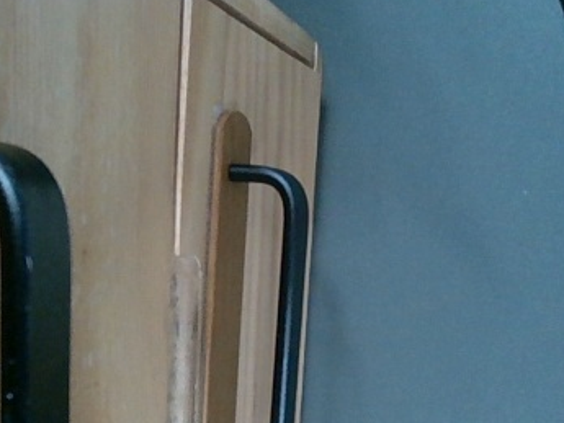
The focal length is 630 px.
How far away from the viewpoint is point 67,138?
180 millimetres

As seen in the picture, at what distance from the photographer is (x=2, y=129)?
157mm

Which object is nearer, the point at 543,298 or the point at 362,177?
the point at 543,298

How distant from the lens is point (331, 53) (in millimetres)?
387

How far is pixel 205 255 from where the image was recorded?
0.253 metres

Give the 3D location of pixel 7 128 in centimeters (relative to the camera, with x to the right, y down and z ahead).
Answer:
(-6.9, -2.1, 15.9)

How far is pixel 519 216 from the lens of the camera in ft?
1.141

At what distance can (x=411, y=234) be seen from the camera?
1.214ft

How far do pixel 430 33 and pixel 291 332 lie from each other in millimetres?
199

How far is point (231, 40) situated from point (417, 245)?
0.169 meters

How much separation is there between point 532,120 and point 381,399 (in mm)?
181

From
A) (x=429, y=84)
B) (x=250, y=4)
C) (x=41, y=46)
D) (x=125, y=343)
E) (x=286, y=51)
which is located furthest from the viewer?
(x=429, y=84)

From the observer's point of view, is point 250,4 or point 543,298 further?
point 543,298

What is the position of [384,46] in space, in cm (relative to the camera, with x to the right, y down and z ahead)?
(5.9, -9.4, 37.5)

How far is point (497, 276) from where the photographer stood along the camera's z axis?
0.352m

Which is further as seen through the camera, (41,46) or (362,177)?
(362,177)

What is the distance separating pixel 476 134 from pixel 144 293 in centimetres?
22.0

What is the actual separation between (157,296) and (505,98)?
0.745ft

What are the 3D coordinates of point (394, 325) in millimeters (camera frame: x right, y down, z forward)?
(67, 69, 373)

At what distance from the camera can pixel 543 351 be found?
1.123 ft

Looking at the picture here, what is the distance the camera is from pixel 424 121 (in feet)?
1.204

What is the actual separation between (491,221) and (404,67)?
0.328 ft

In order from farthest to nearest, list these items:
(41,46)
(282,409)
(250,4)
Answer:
(250,4) → (282,409) → (41,46)
